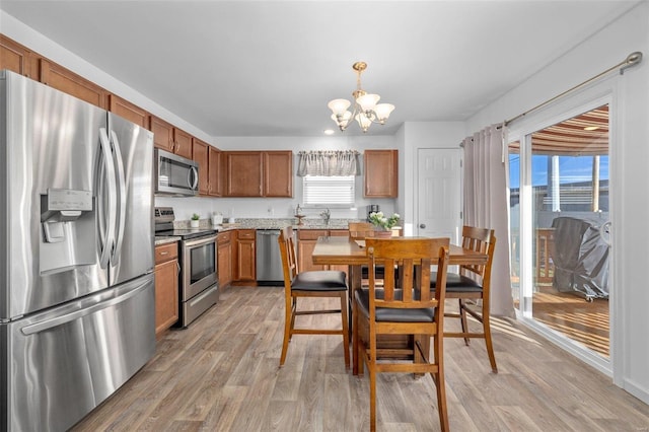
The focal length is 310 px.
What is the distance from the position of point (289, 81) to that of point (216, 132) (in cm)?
250

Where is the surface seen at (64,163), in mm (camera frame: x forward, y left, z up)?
(1564, 1296, 260)

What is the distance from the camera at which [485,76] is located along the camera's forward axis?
3025 millimetres

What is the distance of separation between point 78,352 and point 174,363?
0.86 m

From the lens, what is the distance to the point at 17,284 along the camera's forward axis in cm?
136

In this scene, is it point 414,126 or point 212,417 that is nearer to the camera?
point 212,417

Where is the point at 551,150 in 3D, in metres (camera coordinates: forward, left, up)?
(2.91, -2.10, 0.61)

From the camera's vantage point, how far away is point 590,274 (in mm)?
2547

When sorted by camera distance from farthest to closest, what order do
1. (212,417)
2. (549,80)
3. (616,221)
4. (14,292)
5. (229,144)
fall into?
(229,144) > (549,80) > (616,221) > (212,417) > (14,292)

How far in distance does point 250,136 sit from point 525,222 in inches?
166

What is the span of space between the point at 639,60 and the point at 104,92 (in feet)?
12.6

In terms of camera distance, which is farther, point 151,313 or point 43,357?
point 151,313

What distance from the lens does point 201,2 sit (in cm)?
193

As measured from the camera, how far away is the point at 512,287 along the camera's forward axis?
11.4ft

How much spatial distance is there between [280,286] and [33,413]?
11.4 ft

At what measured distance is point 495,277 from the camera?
135 inches

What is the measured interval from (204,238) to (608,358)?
3682 mm

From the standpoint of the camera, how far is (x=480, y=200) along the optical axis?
145 inches

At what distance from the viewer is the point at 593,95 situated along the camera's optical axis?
2.30m

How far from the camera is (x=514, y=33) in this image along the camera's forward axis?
2.28 metres

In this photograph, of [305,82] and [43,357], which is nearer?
[43,357]

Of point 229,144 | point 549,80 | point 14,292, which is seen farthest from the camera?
point 229,144

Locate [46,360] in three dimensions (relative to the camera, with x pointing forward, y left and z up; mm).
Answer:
(1464, 1298, -674)
